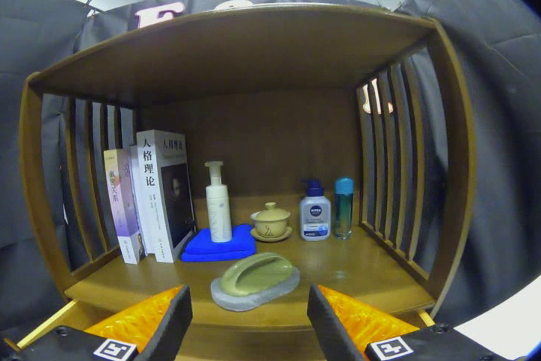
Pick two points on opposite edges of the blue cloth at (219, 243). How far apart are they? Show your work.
Real size ≈ 12.8 cm
Endpoints: (185, 248), (254, 240)
Size in the image = √((254 − 185)² + (248 − 240)²) = 69 px
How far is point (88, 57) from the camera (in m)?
0.21
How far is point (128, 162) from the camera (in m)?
0.40
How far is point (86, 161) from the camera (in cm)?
37.1
